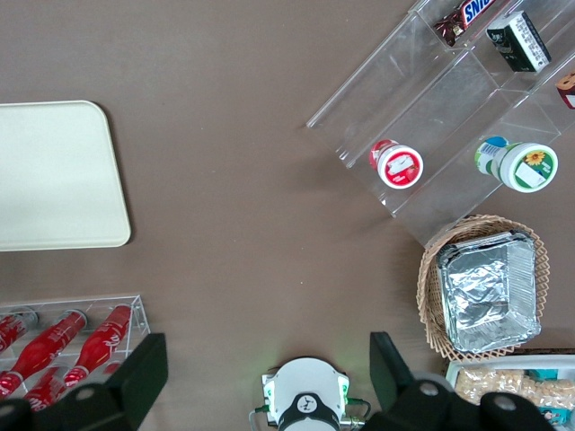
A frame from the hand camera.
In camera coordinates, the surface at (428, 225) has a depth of 618 millimeters.
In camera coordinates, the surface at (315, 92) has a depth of 572 millimeters.
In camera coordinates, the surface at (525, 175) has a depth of 388 millimeters.
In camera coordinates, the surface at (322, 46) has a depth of 550 millimeters.
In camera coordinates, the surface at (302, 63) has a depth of 557 millimeters.
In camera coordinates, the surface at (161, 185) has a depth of 619 millimeters.
